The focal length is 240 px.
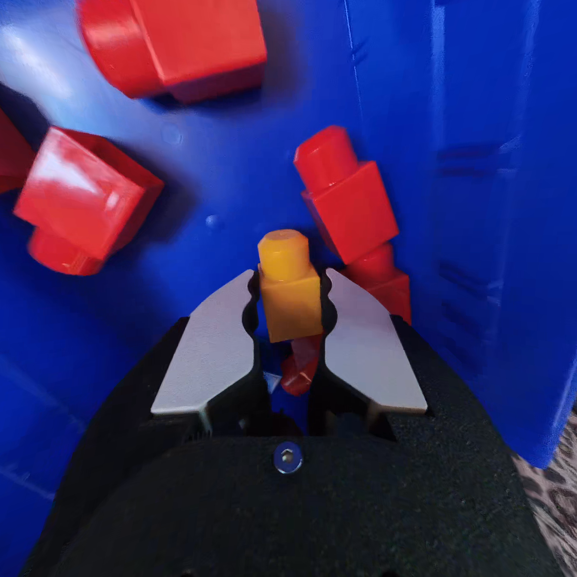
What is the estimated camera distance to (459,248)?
99mm

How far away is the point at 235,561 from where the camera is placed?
38 mm

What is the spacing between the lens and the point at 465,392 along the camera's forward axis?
6.5 centimetres

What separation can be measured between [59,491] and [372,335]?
0.086 metres

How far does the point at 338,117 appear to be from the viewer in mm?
123

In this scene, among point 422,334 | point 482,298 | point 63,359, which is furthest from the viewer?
point 422,334

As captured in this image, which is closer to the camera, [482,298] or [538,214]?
[538,214]

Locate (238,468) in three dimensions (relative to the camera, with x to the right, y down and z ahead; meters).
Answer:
(-0.010, 0.036, 0.048)

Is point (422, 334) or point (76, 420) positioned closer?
point (76, 420)

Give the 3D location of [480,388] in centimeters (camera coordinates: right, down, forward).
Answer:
(9.6, 5.0, 12.1)

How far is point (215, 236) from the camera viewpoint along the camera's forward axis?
0.140 m

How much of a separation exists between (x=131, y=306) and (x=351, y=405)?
5.64 inches

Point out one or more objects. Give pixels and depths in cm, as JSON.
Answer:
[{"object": "single orange block", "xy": [291, 309], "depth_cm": 12.9}, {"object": "blue bin", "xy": [468, 187], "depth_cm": 8.5}]

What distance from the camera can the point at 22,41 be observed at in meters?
0.095

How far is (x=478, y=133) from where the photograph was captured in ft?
0.245

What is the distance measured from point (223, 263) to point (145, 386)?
0.090 meters

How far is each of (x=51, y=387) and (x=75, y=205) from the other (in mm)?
86

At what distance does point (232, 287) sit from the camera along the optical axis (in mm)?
110
